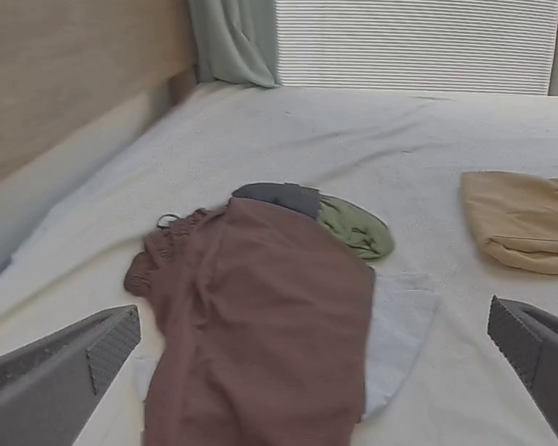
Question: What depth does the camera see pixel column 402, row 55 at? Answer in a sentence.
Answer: In this image, the depth of pixel column 402, row 55 is roughly 135.3cm.

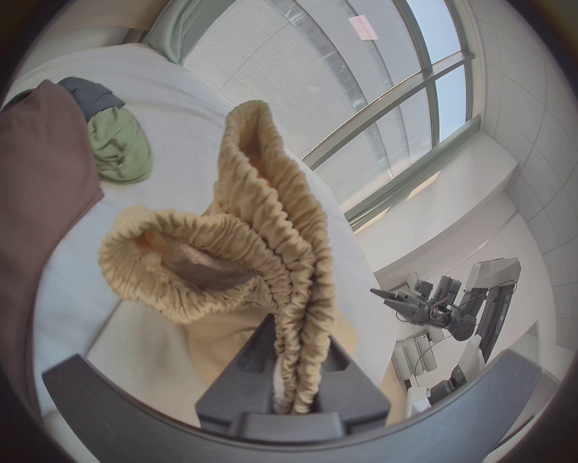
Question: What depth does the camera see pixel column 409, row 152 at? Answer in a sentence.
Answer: In this image, the depth of pixel column 409, row 152 is roughly 148.0cm.

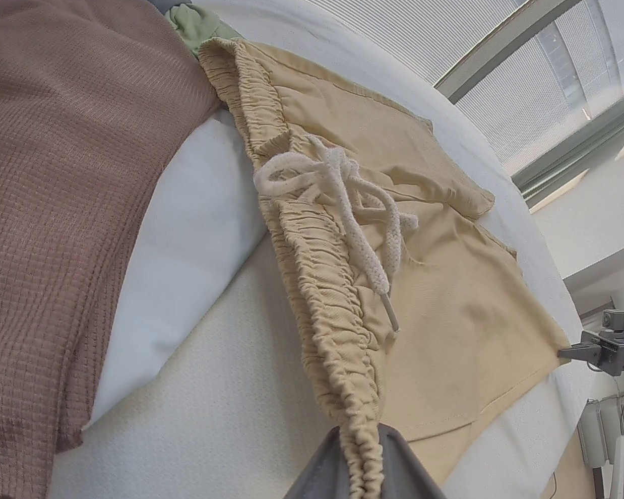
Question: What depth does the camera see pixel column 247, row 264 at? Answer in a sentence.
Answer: In this image, the depth of pixel column 247, row 264 is roughly 15.4cm.

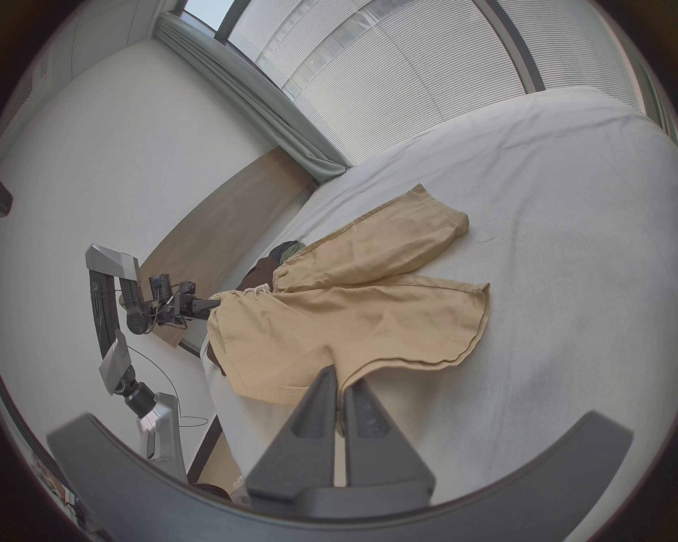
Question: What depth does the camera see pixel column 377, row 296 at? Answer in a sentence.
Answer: In this image, the depth of pixel column 377, row 296 is roughly 25.9cm.

